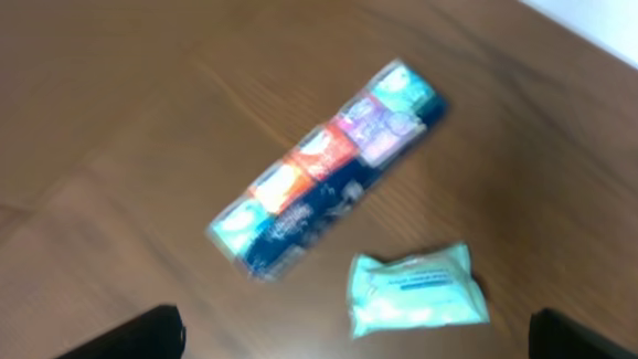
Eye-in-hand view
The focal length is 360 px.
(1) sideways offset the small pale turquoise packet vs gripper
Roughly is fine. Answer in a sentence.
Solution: I need to move sideways to line up with the small pale turquoise packet, and the move is 59 mm to the right.
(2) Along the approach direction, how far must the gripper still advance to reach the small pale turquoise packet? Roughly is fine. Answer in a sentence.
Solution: The approach-axis offset between the TCP and the small pale turquoise packet is 198 mm.
